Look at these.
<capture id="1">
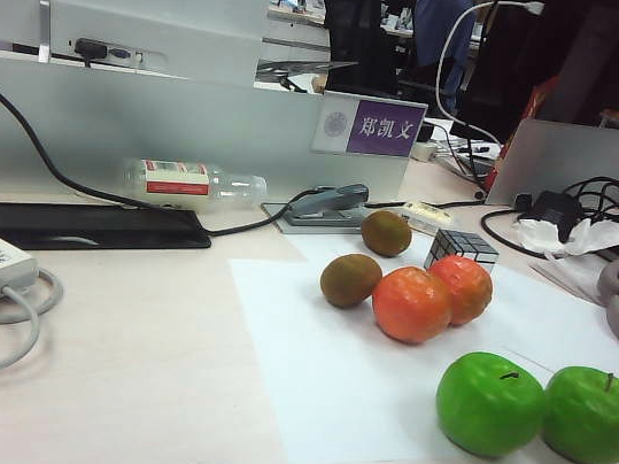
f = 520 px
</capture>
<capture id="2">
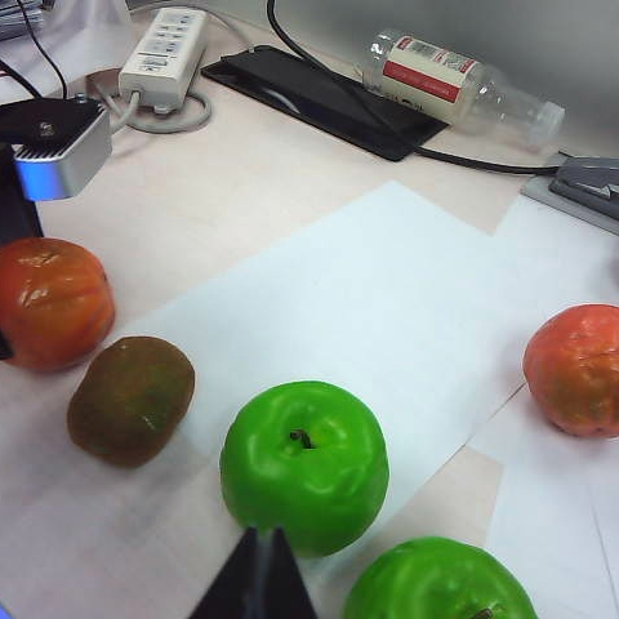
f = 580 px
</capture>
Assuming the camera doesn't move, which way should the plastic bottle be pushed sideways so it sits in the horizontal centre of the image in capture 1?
Right.
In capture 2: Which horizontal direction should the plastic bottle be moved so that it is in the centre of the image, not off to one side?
Left.
